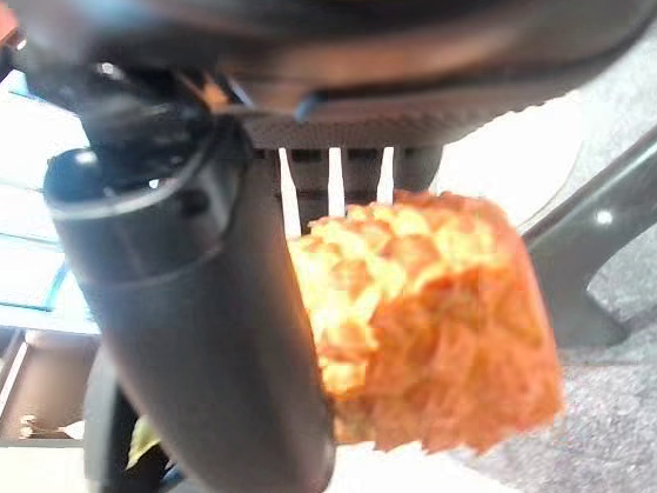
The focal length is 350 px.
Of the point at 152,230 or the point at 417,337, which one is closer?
the point at 152,230

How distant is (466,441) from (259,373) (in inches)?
2.39

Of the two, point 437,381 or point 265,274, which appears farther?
point 437,381

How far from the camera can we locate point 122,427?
14.5 centimetres

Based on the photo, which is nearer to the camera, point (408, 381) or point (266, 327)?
point (266, 327)

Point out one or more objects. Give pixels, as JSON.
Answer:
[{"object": "pineapple", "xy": [422, 318]}]

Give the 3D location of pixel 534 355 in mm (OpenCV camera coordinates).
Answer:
(51, 27, 90)

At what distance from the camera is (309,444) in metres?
0.081

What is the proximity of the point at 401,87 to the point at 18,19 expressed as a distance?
52 millimetres

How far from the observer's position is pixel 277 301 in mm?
64

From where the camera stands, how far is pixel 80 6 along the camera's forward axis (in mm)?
43

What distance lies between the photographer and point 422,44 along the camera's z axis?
0.046 m

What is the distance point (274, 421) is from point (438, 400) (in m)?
0.042

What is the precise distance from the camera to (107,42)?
0.046 meters

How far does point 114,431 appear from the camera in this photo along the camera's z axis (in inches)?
5.63

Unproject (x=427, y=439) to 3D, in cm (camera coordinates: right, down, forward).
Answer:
(2.6, 5.1, 9.4)

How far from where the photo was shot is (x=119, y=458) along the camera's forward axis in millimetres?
145
